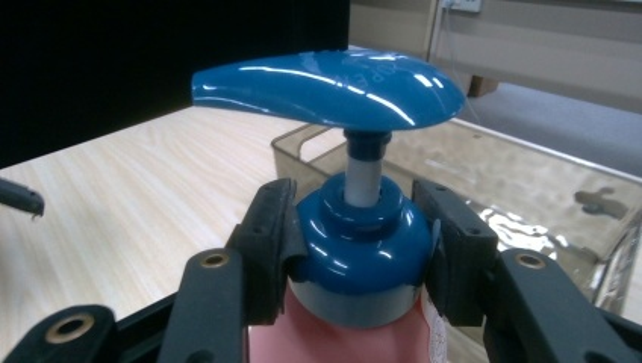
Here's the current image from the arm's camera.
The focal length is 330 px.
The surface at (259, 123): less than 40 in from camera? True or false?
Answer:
true
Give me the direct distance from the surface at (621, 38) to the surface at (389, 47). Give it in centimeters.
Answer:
99.5 cm
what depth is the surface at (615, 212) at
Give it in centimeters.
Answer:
26.5 cm
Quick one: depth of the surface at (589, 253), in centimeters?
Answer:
28.9 cm
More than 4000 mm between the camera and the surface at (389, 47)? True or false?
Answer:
false
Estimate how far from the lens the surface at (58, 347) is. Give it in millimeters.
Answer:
47 mm
